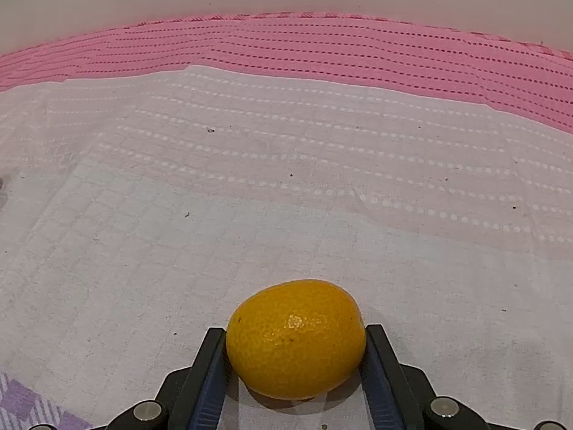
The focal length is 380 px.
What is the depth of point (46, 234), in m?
0.16
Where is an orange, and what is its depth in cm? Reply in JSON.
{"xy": [295, 339], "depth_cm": 9.9}
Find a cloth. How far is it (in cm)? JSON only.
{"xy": [505, 204], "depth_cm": 16.8}
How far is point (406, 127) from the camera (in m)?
0.21
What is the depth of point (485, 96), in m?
0.24
